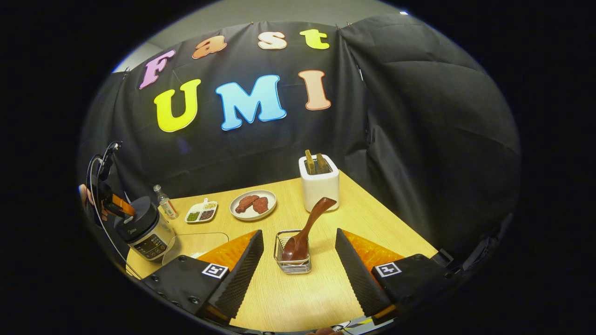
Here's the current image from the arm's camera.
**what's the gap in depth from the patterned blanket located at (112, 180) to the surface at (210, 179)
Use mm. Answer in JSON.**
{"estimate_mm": null}

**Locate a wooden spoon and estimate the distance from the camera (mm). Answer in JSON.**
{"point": [307, 223], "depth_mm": 278}

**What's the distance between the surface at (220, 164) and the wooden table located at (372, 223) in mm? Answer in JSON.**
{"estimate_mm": 754}

